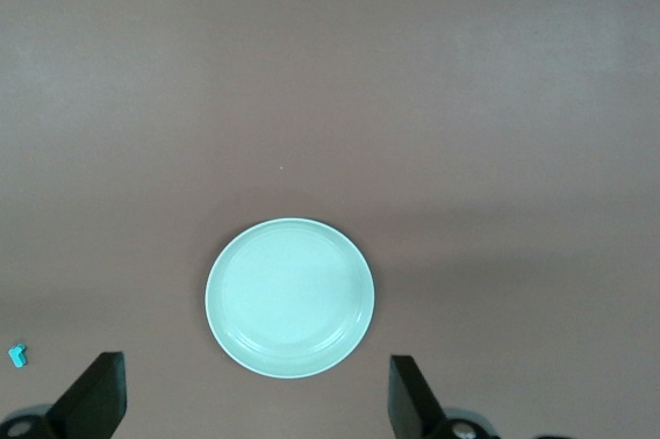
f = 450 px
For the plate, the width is 0.197 m.
